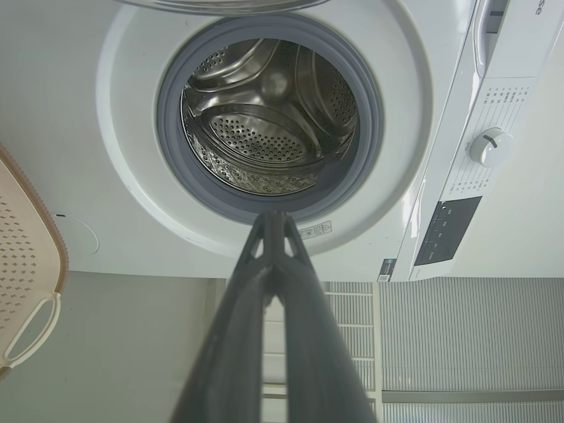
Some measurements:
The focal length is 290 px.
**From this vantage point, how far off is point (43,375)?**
approx. 61.1 cm

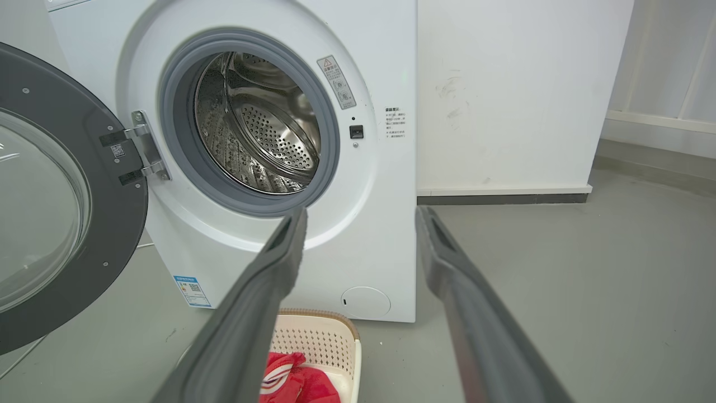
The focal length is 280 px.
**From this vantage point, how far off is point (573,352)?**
approx. 57.7 cm

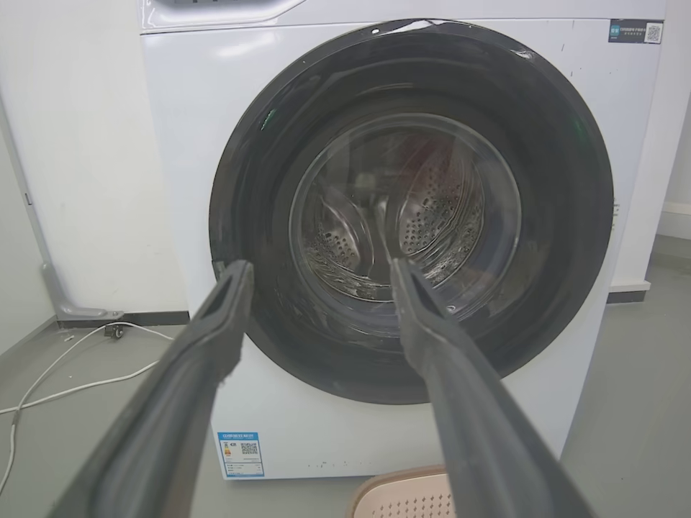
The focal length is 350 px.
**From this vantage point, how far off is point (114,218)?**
approx. 102.2 cm

